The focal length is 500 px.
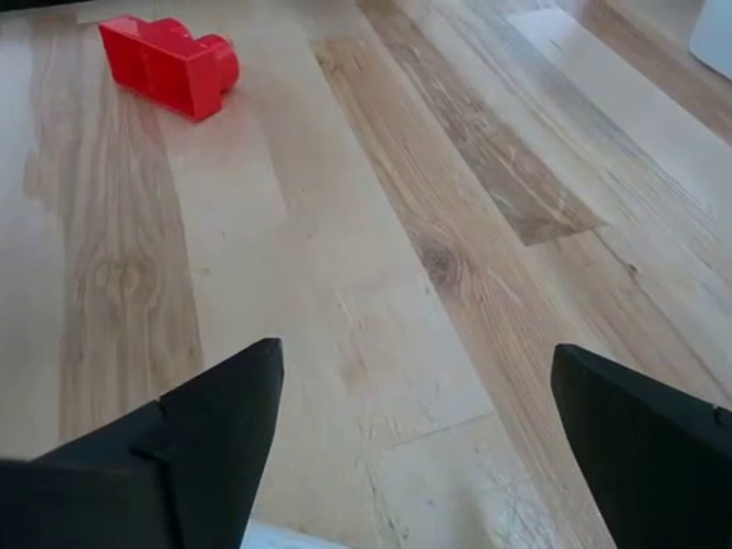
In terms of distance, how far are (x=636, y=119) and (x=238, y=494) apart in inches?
10.49

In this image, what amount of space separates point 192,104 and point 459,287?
15.9 cm

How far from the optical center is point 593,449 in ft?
0.295

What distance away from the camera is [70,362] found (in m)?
0.170

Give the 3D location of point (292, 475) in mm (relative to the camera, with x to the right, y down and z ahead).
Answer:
(-22, 59, 148)

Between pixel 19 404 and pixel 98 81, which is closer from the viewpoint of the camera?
pixel 19 404

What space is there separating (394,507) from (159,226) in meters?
0.144

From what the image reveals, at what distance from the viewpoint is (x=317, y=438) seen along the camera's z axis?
0.505 feet

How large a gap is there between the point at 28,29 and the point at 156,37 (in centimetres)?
13.3

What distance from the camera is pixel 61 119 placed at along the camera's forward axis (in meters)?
0.254

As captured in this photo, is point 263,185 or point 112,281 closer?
point 112,281

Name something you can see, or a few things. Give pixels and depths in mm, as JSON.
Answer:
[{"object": "red brick", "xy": [166, 61], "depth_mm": 237}]

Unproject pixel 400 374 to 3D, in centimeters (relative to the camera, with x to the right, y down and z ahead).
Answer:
(1.2, 3.4, 16.8)

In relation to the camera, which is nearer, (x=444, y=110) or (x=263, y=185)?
(x=263, y=185)

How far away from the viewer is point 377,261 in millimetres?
198

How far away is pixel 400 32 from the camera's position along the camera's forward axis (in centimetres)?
31.1

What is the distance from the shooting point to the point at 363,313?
183 mm

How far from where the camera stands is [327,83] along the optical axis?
276 mm
